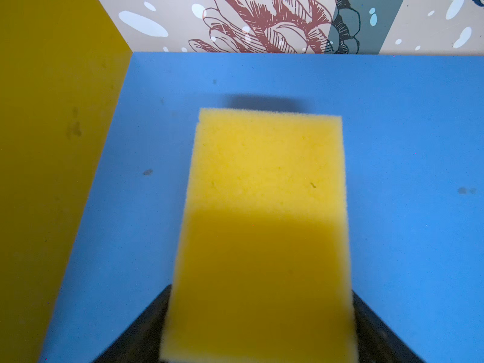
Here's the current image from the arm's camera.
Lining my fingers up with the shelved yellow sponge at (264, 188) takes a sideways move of five millimetres right.
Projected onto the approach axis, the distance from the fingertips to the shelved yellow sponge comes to eighteen millimetres.
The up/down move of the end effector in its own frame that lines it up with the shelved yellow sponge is forty-two millimetres up.
